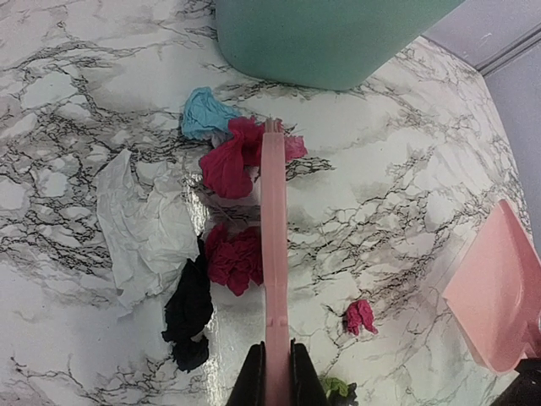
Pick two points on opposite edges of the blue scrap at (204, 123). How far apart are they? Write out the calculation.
Physical size ≈ 3.8 cm
Edges: (196, 140), (217, 100)
Size in pixels = sqrt((217 - 196)^2 + (140 - 100)^2) = 45 px
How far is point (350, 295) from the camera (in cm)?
25.2
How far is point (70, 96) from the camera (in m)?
0.199
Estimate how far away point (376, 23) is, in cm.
18.4
